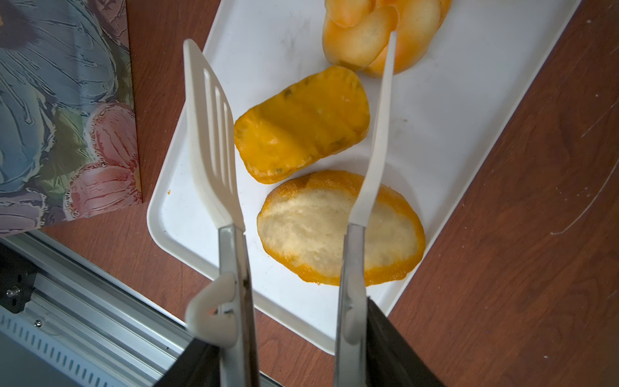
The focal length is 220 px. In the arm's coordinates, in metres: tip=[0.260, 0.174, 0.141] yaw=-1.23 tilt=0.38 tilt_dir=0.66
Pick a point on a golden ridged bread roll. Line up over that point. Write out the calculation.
Golden ridged bread roll: at (304, 214)
Spot straight below the gripper: (311, 253)
Offset right in the picture ≈ -0.007 m
Offset up in the picture ≈ 0.026 m
Picture right, in the arm's axes = (cos(yaw), sin(yaw)) = (cos(-1.23), sin(-1.23)) = (0.334, -0.942)
Picture up, in the arm's axes = (-sin(yaw), cos(yaw)) = (0.942, 0.334)
Move = offset right × picture right + offset up × picture up = -0.007 × (0.334, -0.942) + 0.026 × (0.942, 0.334) = (0.022, 0.015) m
Goal = tip + move = (0.260, 0.174) + (0.022, 0.015) = (0.282, 0.189) m
Length of the move = √(0.022² + 0.015²) = 0.027 m
Lined up already (within 0.02 m)? 0.027 ≥ 0.02, so no
